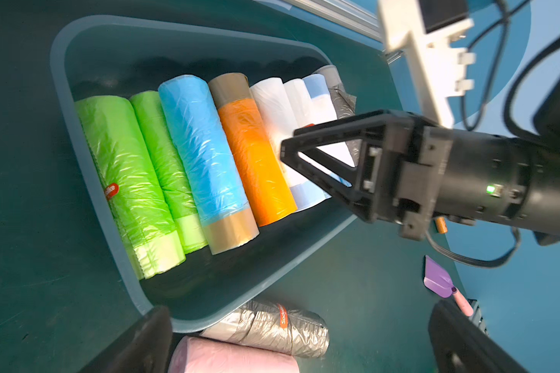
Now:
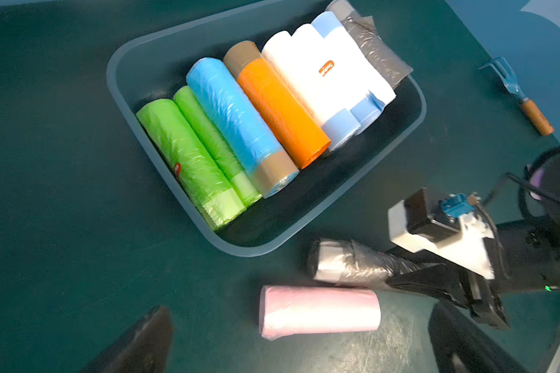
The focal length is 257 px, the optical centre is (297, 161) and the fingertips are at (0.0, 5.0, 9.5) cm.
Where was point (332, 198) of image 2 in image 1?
[282, 272]
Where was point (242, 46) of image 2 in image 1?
[236, 79]
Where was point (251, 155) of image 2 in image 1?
[214, 205]
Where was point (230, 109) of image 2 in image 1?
[205, 145]
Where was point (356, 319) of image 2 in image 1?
out of view
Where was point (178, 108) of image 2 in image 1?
[134, 113]
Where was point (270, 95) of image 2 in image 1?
[250, 141]
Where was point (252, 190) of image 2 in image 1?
[199, 240]
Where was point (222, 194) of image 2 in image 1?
[162, 238]
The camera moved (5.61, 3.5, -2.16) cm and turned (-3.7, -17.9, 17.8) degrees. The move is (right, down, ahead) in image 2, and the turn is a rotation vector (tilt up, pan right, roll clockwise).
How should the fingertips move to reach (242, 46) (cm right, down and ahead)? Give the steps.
Match in image 1: (236, 79)
Lens distortion: small
With the camera's turn undone = (236, 79) rotated by (3.7, 17.9, -17.8) degrees = (292, 74)
Parallax in x = 292 - 242 = 50 px
Pixels from centre = 292 - 297 = -5 px
Depth = (focal length * move right - pixels from centre * move ahead) / parallax = (257 * 5.61 - (-5) * (-2.16)) / 50 = (1441.77 - 10.8) / 50 = 1430.97 / 50 = 28.6 cm
Right of the camera ~ -6.2 cm
Down from the camera ~ -12.0 cm
From the fingertips = (right, down, depth) - fingertips = (-6.2, -12.0, 28.6) - (0.0, 5.0, 9.5) = (-6.2, -17.0, 19.1) cm
Between the fingers? no
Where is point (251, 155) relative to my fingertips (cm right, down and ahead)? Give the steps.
Match in image 1: (214, 205)
Lens distortion: small
With the camera's turn undone = (214, 205) rotated by (3.7, 17.9, -17.8) degrees = (310, 197)
Parallax in x = 310 - 251 = 59 px
Pixels from centre = 310 - 297 = 13 px
Depth = (focal length * move right - pixels from centre * move ahead) / parallax = (257 * 5.61 - 13 * (-2.16)) / 59 = (1441.77 - (-28.08)) / 59 = 1469.85 / 59 = 24.9 cm
Right of the camera = (x - centre x) * depth / focal length = (251 - 297) * 24.9 / 257 = -4.5 cm
Down from the camera = (y - centre y) * depth / focal length = (155 - 161) * 24.9 / 257 = -0.6 cm
From the fingertips = (right, down, depth) - fingertips = (-4.5, -0.6, 24.9) - (0.0, 5.0, 9.5) = (-4.5, -5.6, 15.4) cm
Between the fingers? no
